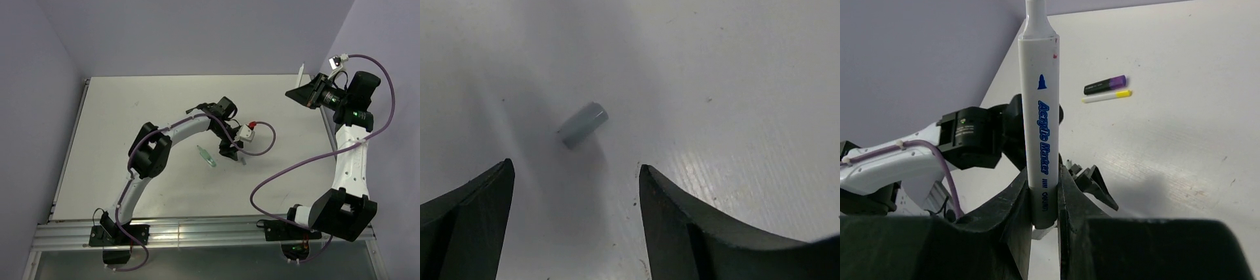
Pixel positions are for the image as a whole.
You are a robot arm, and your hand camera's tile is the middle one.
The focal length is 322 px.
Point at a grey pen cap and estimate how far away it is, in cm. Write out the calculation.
Pixel: (582, 125)
Endpoints: (562, 141), (602, 106)
Apparent size = √((602 − 562)² + (141 − 106)²) = 53 px
Physical size ≈ 3.2 cm
Depth = focal length × physical size ÷ apparent size = 322 × 3.2 ÷ 53 = 19.4 cm
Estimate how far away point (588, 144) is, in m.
0.194
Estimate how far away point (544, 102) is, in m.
0.194
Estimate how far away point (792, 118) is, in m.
0.201
